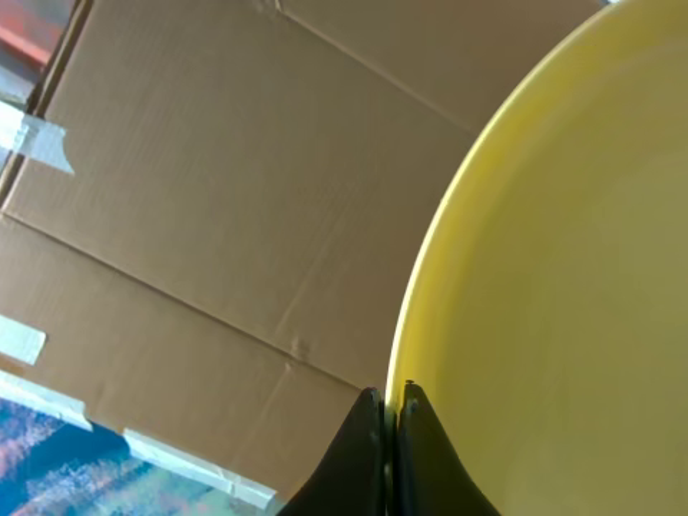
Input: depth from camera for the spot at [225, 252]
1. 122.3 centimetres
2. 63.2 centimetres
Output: 2
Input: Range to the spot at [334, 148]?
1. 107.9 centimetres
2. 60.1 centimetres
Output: 2
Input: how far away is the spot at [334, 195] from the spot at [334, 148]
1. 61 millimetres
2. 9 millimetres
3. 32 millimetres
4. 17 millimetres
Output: 1
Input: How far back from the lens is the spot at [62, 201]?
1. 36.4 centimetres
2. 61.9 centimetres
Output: 2
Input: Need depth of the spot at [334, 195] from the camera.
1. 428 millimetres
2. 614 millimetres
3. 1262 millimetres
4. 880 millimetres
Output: 2
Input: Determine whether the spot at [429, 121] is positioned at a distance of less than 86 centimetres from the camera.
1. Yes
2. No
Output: 1
